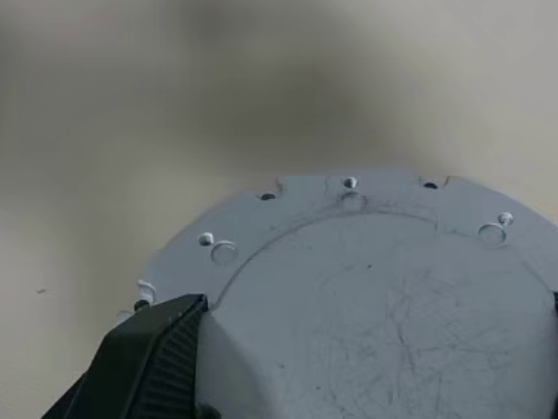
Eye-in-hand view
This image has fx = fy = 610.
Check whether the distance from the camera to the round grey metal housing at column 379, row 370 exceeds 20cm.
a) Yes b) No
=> b)
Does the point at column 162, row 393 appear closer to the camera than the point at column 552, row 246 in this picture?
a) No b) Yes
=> b)
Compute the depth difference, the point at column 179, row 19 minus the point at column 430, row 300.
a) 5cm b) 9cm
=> b)
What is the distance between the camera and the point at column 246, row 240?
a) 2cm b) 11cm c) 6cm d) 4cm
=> b)
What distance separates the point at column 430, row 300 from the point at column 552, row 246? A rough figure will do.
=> 3cm
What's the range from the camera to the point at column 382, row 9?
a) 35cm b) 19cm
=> b)
